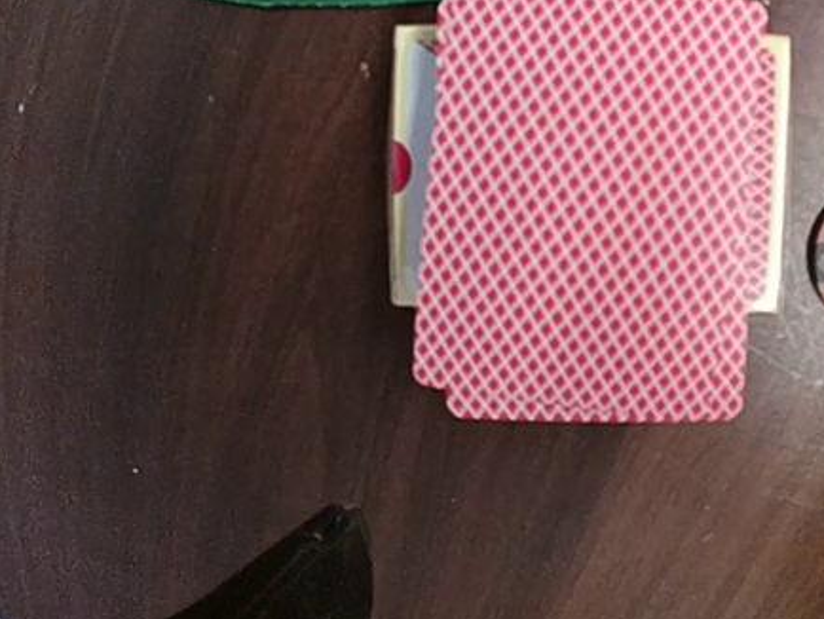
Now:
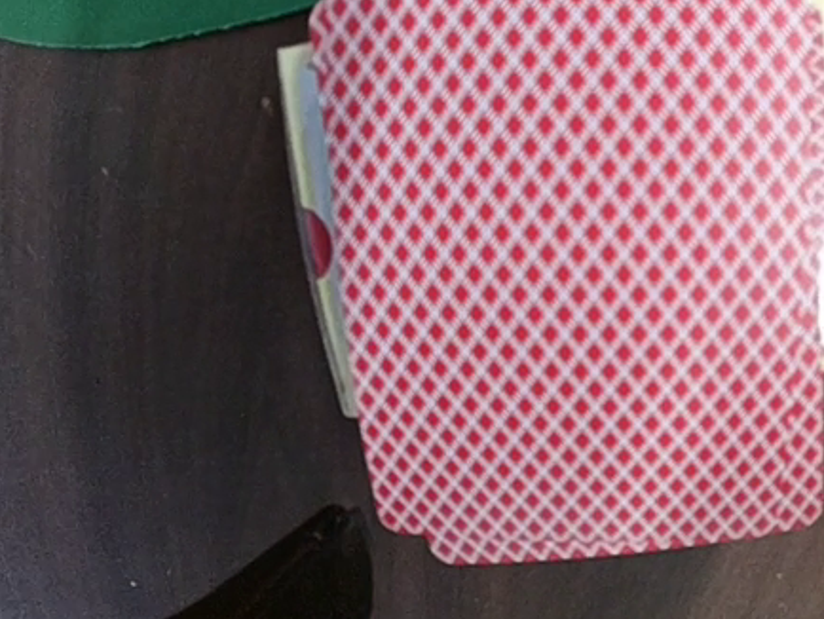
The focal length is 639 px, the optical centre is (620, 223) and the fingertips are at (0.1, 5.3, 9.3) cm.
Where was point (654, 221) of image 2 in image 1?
[634, 184]
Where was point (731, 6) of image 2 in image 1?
[712, 42]
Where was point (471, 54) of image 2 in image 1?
[545, 48]
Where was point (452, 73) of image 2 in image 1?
[530, 58]
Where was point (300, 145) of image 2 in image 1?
[401, 94]
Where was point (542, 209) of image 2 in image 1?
[563, 166]
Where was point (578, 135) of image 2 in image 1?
[603, 112]
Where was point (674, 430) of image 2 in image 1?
[639, 333]
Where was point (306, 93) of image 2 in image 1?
[413, 59]
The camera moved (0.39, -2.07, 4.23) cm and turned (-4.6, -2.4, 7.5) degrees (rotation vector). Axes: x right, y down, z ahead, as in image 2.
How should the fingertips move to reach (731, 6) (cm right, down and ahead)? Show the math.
In image 1: (712, 42)
Lens distortion: small
Corrected for the turn = (712, 42) rotated by (4.6, 2.4, -7.5) degrees = (714, -29)
Shift in y = -29 − 6 = -35 px
Pixels from centre = -29 − 223 = -252 px
Depth = (focal length × move down − pixels from centre × move ahead) / shift = (639 × (-2.07) − (-252) × 4.23) / (-35) = (-1322.73 − (-1065.96)) / (-35) = -256.77 / (-35) = 7.3 cm
Right of the camera ≈ 1.3 cm
Down from the camera ≈ -2.7 cm
Offset = (right, down, depth) − fingertips = (1.3, -2.7, 7.3) − (0.1, 5.3, 9.3) = (1.2, -8.0, -2.0) cm
Would the fingertips close on that exact spot? no
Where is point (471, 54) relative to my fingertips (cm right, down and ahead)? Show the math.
In image 1: (545, 48)
Lens distortion: small
Corrected for the turn = (545, 48) rotated by (4.6, 2.4, -7.5) degrees = (544, 3)
Shift in x = 544 − 471 = 73 px
Pixels from centre = 544 − 620 = -76 px
Depth = (focal length × move right − pixels from centre × move ahead) / shift = (639 × 0.39 − (-76) × 4.23) / 73 = (249.21 − (-321.48)) / 73 = 570.69 / 73 = 7.8 cm
Right of the camera ≈ -1.9 cm
Down from the camera ≈ -2.2 cm
Offset = (right, down, depth) − fingertips = (-1.9, -2.2, 7.8) − (0.1, 5.3, 9.3) = (-2.0, -7.5, -1.5) cm
Would the fingertips close on that exact spot? no
